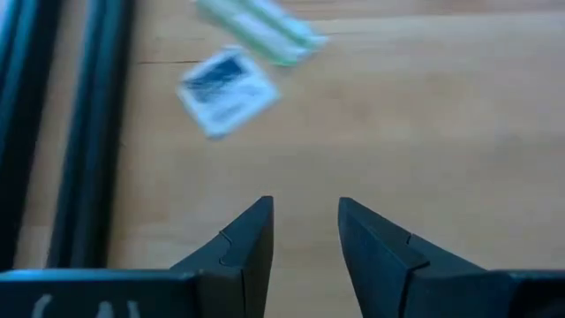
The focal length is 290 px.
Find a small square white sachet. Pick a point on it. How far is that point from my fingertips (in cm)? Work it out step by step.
Where the fingertips would meet: at (310, 211), depth ≈ 11.0 cm
Small square white sachet: at (226, 91), depth ≈ 18.9 cm
Forward = object depth − fingertip depth = 18.9 − 11.0 = 7.9 cm
Right of the fingertips ≈ -4.8 cm
Down from the fingertips ≈ -6.5 cm
Straight-line distance = √(forward² + right² + down²) = √(7.9² + (-4.8)² + (-6.5)²) = 11.3 cm
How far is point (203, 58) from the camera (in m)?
0.194
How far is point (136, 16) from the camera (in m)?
0.203
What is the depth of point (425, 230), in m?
0.166
